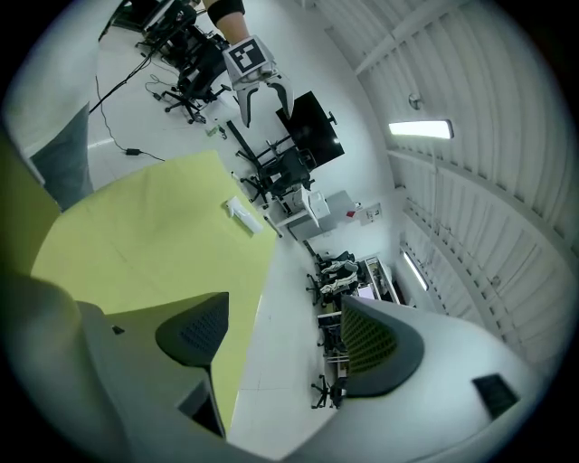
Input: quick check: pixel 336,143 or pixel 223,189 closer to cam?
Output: Pixel 223,189.
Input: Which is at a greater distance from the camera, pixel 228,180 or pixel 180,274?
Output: Pixel 228,180.
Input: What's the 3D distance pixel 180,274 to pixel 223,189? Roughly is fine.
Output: Approximately 41 cm.
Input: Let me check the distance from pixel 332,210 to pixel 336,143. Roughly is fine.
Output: Approximately 123 cm.
